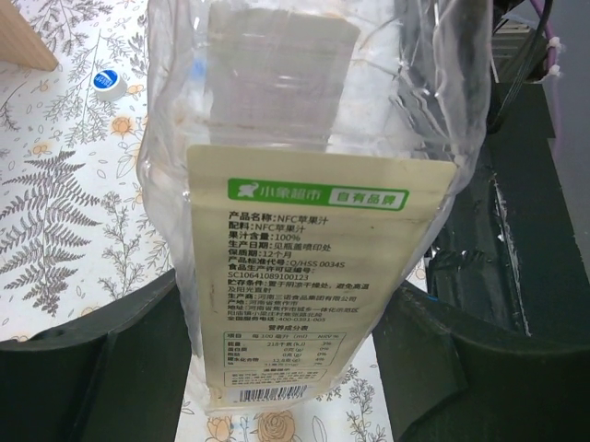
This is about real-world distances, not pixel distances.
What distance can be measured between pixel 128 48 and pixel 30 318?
29.1cm

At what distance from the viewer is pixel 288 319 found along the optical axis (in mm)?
100

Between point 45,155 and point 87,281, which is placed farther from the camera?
point 45,155

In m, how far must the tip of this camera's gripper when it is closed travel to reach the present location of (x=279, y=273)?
0.065

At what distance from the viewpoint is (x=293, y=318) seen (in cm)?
9.9

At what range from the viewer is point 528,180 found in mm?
315

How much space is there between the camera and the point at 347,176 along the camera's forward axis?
0.218ft

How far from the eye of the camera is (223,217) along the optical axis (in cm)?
7.2

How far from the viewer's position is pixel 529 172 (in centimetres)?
31.7

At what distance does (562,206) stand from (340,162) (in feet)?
1.076

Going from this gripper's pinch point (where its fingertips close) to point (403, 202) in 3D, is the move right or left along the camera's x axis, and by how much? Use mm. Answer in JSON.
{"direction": "right", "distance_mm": 24}

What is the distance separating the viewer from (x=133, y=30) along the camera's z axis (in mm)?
403

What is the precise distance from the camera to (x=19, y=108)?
1.208ft

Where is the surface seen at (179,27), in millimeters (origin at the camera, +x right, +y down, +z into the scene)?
(-19, -35, 64)

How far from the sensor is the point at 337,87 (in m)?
0.065

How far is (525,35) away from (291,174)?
44.2cm

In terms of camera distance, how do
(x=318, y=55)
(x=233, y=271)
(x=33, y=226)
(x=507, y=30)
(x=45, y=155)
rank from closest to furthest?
(x=318, y=55)
(x=233, y=271)
(x=33, y=226)
(x=45, y=155)
(x=507, y=30)

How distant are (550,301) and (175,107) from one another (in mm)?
317

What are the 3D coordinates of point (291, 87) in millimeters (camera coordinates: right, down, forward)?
(1, -24, 64)

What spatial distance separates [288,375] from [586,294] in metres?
0.277

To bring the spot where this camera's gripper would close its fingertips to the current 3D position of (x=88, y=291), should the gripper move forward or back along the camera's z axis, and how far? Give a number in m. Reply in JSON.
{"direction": "forward", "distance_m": 0.144}

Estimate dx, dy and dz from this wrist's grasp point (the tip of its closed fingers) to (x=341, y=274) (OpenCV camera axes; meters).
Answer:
(0.014, -0.006, -0.063)

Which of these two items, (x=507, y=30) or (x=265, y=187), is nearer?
(x=265, y=187)

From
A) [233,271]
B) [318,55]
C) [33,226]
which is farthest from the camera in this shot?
[33,226]

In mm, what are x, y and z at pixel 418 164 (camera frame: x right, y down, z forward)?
(24, -11, 66)

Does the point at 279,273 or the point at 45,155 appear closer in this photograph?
the point at 279,273

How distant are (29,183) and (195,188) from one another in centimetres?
35.1
